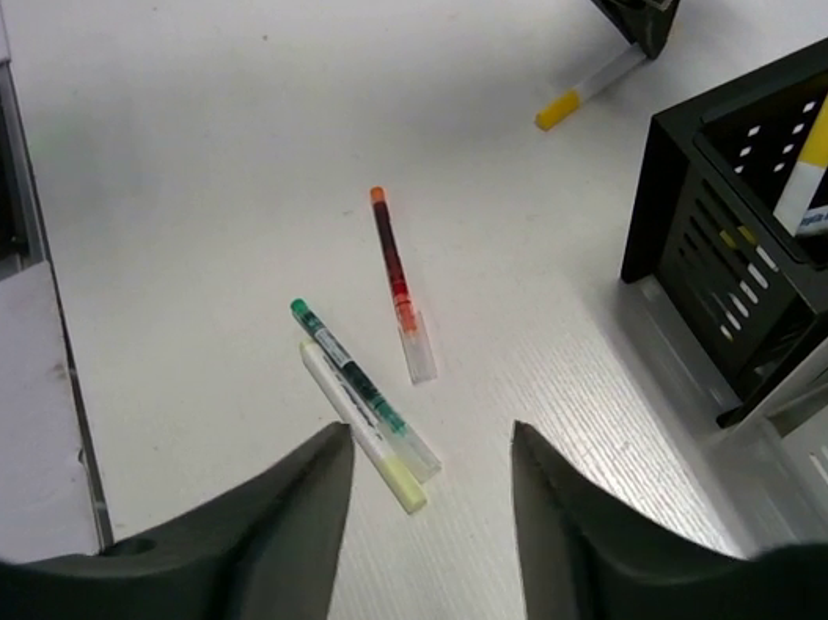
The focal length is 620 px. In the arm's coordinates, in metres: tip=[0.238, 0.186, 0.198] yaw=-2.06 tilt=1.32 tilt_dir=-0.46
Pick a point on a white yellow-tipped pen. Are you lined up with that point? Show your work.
White yellow-tipped pen: at (633, 55)
Going straight down, the gripper lands at: (490, 552)
Error right in the image ≈ 0.109 m
Error up in the image ≈ 0.334 m
Image right, in the arm's axes = (cos(yaw), sin(yaw)) = (cos(-2.06), sin(-2.06)) = (-0.470, -0.883)
Image up, in the arm's axes = (-sin(yaw), cos(yaw)) = (0.883, -0.470)
Move = error right · image right + error up · image up = 0.109 · (-0.470, -0.883) + 0.334 · (0.883, -0.470) = (0.244, -0.253) m
Goal = tip + move = (0.238, 0.186) + (0.244, -0.253) = (0.482, -0.067) m
Length of the move = √(0.244² + (-0.253)²) = 0.351 m
Lined up (within 0.02 m)? 0.351 ≥ 0.02, so no
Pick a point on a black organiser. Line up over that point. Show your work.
Black organiser: at (759, 294)
Going straight down, the gripper lands at: (490, 552)
Error right in the image ≈ 0.120 m
Error up in the image ≈ 0.088 m
Image right, in the arm's axes = (cos(yaw), sin(yaw)) = (cos(-2.06), sin(-2.06)) = (-0.470, -0.883)
Image up, in the arm's axes = (-sin(yaw), cos(yaw)) = (0.883, -0.470)
Move = error right · image right + error up · image up = 0.120 · (-0.470, -0.883) + 0.088 · (0.883, -0.470) = (0.021, -0.147) m
Goal = tip + move = (0.238, 0.186) + (0.021, -0.147) = (0.259, 0.039) m
Length of the move = √(0.021² + (-0.147)²) = 0.148 m
Lined up already (within 0.02 m)? 0.148 ≥ 0.02, so no
